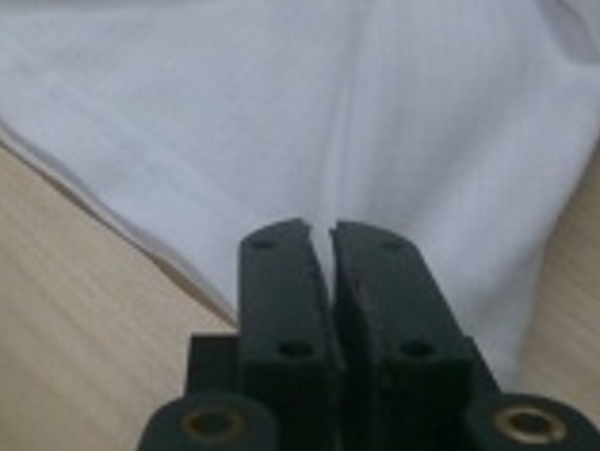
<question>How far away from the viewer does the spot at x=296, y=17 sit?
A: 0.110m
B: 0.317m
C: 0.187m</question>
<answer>C</answer>
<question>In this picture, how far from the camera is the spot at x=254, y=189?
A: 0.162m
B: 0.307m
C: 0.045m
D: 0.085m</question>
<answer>A</answer>
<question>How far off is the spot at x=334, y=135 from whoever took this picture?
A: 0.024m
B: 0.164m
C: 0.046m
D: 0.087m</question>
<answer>B</answer>
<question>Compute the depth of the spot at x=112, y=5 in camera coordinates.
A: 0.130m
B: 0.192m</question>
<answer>B</answer>
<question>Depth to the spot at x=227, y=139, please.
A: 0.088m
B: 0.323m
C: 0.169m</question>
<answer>C</answer>
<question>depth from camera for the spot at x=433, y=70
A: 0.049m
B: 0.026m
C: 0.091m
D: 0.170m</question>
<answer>D</answer>
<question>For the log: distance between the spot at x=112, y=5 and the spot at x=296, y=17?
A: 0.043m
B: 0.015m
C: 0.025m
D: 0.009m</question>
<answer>A</answer>
